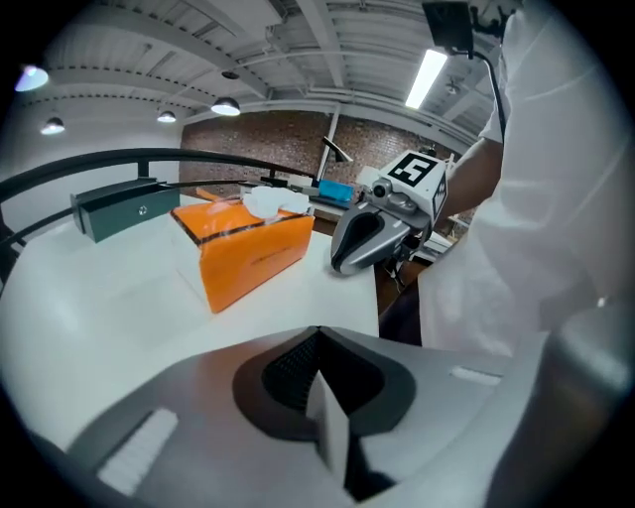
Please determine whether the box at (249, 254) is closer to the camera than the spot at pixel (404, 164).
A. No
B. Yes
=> B
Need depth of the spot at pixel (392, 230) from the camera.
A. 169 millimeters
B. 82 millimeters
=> A
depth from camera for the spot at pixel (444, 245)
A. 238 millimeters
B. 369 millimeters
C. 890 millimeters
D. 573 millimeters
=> C
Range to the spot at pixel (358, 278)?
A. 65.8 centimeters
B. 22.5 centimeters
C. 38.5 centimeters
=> B
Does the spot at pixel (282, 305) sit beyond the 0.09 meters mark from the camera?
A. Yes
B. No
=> A
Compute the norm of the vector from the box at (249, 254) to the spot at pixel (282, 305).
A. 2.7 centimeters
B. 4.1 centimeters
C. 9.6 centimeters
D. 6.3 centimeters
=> D
